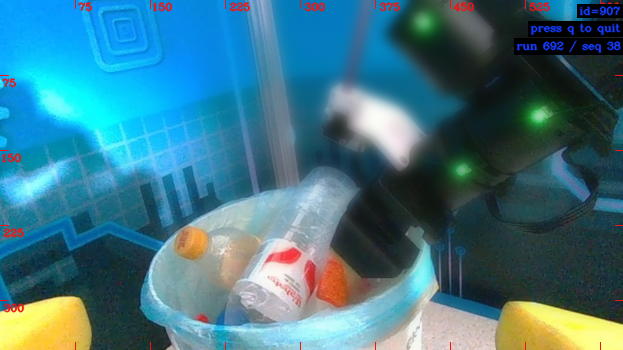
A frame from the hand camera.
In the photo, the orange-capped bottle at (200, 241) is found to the left of the gripper.
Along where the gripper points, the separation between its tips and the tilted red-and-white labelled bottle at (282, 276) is 0.21 meters.
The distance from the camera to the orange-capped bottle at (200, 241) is 0.40 meters.
